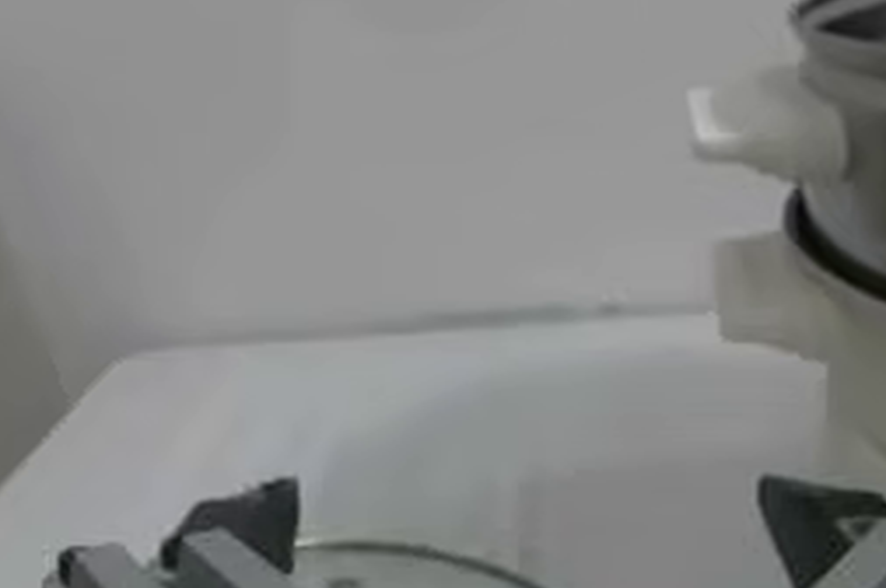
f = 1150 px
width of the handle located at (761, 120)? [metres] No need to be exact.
0.05

